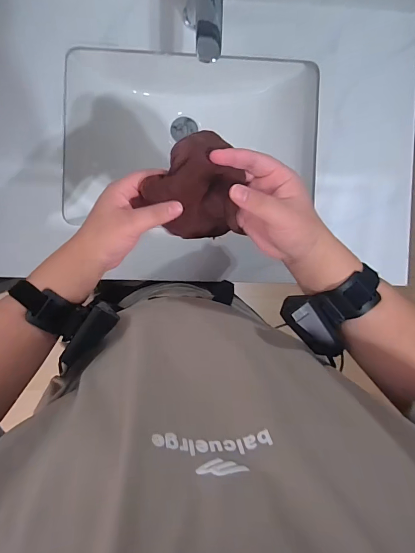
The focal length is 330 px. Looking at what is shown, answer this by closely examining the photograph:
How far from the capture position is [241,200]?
0.998 feet

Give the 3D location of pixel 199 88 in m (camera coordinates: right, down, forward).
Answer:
(-0.019, -0.409, 0.679)

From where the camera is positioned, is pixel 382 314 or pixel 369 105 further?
pixel 369 105

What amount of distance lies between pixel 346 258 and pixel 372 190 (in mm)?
339

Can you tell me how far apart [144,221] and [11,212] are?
1.059 ft

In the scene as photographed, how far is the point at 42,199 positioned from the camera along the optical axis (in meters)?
0.52

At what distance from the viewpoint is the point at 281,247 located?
0.35 metres

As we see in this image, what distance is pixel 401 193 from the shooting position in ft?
2.08

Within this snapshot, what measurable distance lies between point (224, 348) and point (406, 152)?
1.759 feet

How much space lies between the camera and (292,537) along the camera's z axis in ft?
0.63

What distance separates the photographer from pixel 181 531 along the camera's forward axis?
186 millimetres

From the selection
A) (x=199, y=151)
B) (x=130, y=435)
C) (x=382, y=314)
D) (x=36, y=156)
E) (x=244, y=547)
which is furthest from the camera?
(x=36, y=156)

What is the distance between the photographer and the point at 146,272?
58.0 centimetres

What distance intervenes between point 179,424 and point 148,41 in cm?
58.6

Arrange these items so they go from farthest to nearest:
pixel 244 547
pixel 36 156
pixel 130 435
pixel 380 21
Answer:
pixel 380 21 → pixel 36 156 → pixel 130 435 → pixel 244 547

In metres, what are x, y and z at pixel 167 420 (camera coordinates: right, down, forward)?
(-0.031, 0.100, 0.245)

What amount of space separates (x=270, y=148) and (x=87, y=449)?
2.286 feet

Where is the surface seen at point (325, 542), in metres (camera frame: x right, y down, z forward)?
(0.057, 0.131, 0.190)

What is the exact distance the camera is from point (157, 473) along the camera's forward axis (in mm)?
211

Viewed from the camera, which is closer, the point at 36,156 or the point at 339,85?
the point at 36,156

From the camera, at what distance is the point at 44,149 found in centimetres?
50.9

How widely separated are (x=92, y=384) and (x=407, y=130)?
661mm

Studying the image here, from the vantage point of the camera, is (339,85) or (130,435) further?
(339,85)
